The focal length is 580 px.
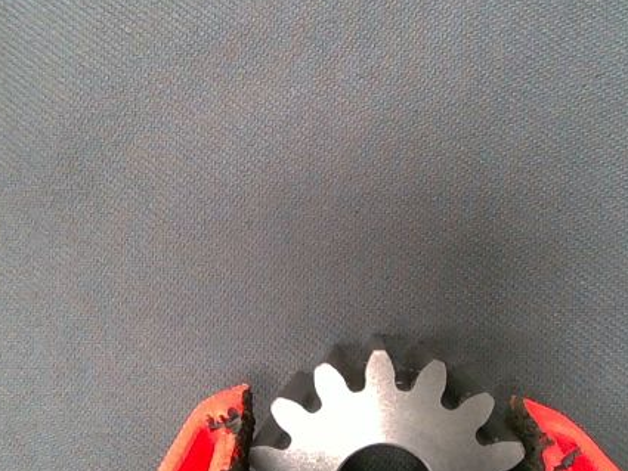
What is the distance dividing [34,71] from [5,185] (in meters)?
0.02

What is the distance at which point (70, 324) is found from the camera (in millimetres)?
115

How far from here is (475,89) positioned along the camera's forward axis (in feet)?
0.36

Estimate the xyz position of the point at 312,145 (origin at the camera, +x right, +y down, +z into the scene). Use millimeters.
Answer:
(0, -17, 112)

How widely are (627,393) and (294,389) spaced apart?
6.5cm

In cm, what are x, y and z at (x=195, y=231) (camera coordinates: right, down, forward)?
(-2.3, -0.1, 11.3)

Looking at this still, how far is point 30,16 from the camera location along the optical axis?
119mm

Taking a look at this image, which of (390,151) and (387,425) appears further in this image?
(390,151)

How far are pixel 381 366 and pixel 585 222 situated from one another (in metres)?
0.06

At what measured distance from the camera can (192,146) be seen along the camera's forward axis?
11.4 cm

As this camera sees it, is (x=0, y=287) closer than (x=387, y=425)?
No

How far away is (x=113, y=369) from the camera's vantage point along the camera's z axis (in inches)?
4.46

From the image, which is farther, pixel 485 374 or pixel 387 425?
pixel 485 374

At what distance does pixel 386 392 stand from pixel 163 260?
56 mm

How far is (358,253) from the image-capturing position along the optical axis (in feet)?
0.36

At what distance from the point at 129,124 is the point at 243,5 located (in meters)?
0.03

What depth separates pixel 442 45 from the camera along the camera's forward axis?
0.11m

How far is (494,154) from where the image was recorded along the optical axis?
0.11 m

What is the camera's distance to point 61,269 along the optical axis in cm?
11.5

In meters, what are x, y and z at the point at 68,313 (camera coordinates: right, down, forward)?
(-0.049, 0.016, 0.115)
